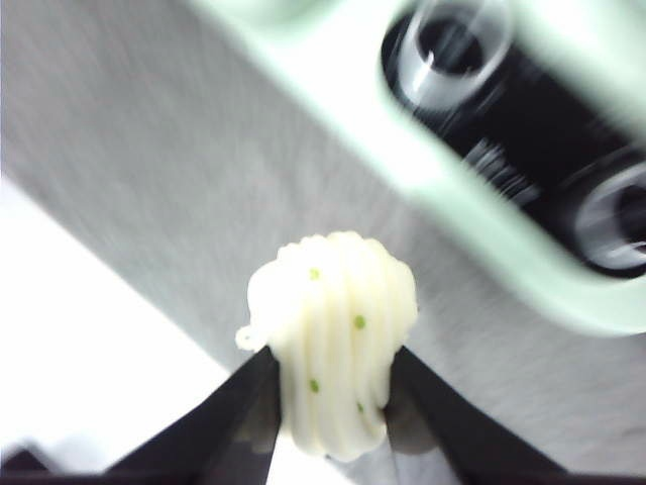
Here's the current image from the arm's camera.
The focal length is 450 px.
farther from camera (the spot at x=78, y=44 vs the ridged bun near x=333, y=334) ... The spot at x=78, y=44.
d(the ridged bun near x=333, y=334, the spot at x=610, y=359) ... 0.193 m.
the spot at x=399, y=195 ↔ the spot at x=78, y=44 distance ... 0.199 m.
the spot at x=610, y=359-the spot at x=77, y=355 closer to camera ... The spot at x=610, y=359.
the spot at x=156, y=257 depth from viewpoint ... 0.266 m.
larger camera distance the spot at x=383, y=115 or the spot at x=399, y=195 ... The spot at x=399, y=195.
